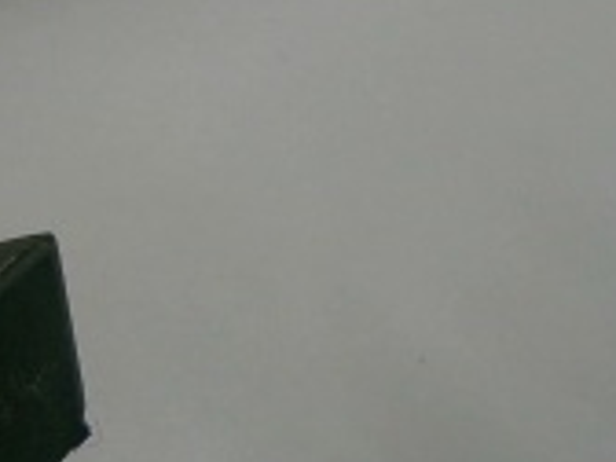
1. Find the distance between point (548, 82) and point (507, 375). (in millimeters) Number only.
117
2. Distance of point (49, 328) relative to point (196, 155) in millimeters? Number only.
182
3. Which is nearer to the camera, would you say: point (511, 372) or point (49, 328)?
point (49, 328)
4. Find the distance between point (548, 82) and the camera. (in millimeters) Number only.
266
